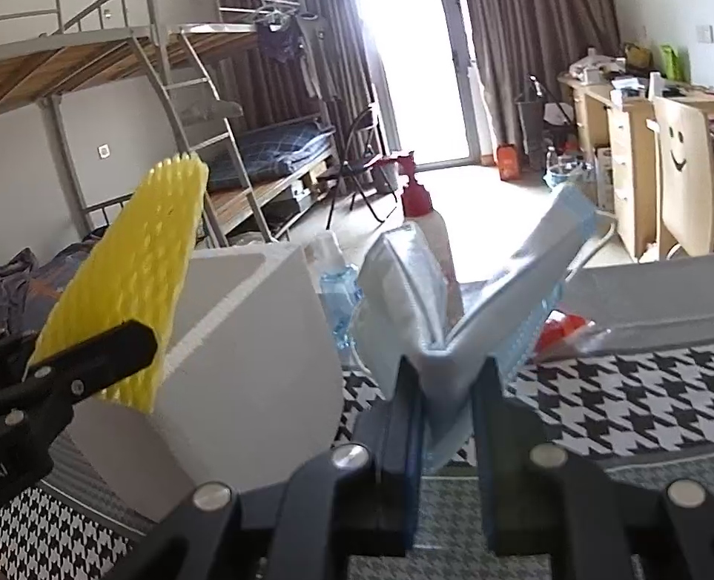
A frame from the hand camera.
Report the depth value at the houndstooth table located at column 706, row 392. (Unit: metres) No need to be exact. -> 0.3 metres
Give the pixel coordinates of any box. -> column 251, row 332
